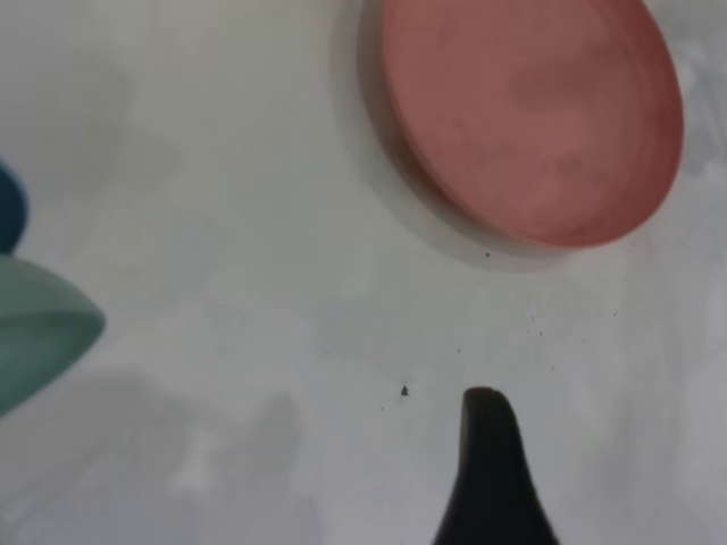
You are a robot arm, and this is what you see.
The spot at pixel x=198, y=493 nearer to the lens than the spot at pixel x=381, y=187? (Y/N)

Y

How far away from the viewer does the spot at pixel x=25, y=461 sit? Tell me briefly.

Close to 10.6 inches.

How far apart, point to point, are the spot at pixel x=429, y=349 and the spot at pixel x=77, y=522? Tell me briefly.

About 7.0 inches apart.

How far is the spot at pixel x=77, y=522 from where the picture was taken? Tell me briefly.

I'd say 10.8 inches.

Estimate how far from the lens the spot at pixel x=429, y=349 is. Tell me briefly.

It's 14.1 inches away.

